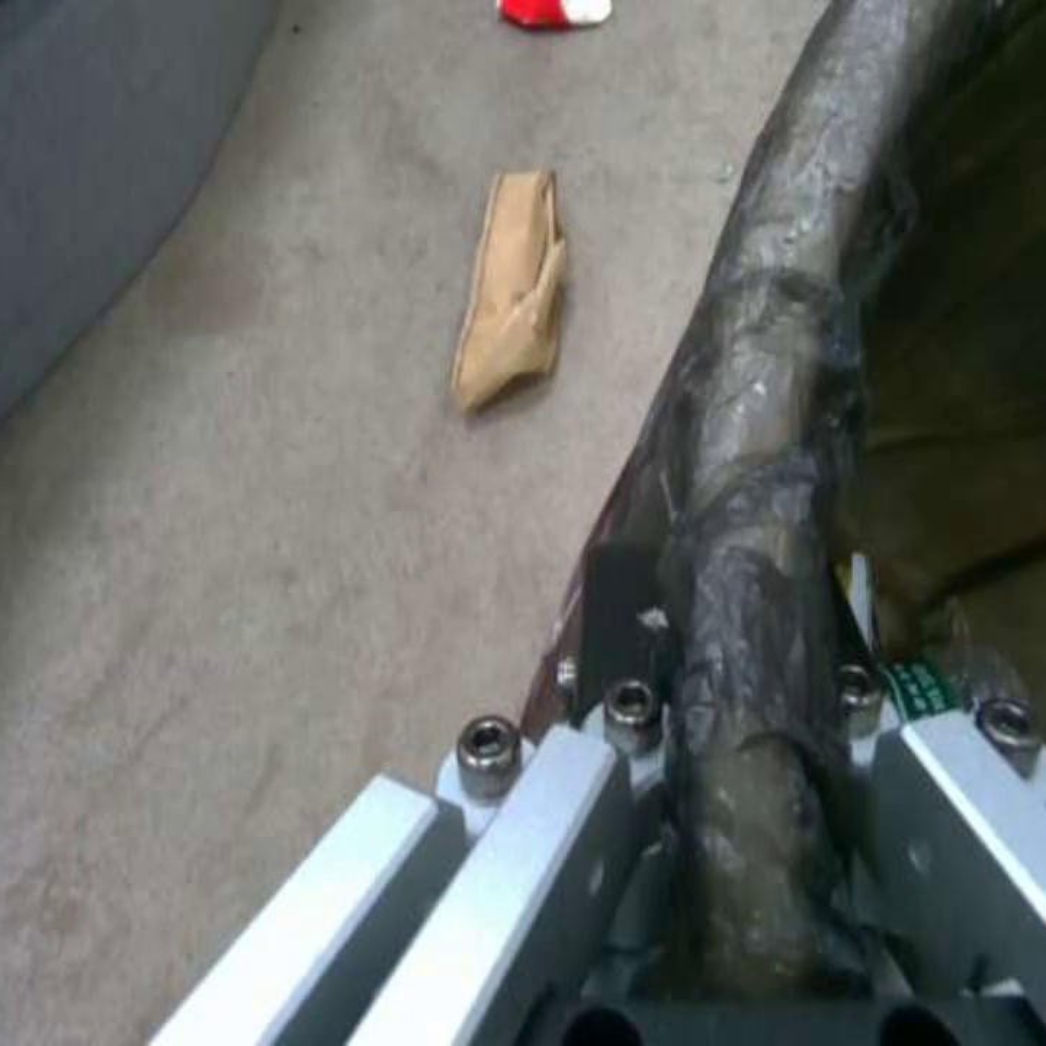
> How wide is the brown paper bag at column 522, row 256 where the fingers would close on it, in mm? Digits only.
76
> depth from camera for the brown paper bag at column 522, row 256
Measure in mm. Digits only.
594
